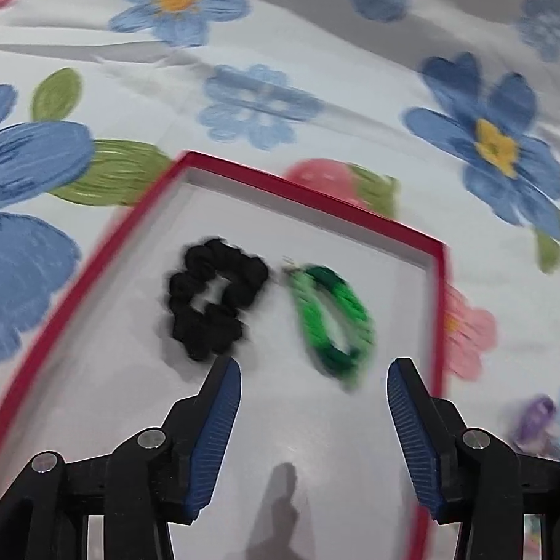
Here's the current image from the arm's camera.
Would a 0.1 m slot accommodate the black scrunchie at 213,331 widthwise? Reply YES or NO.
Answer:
YES.
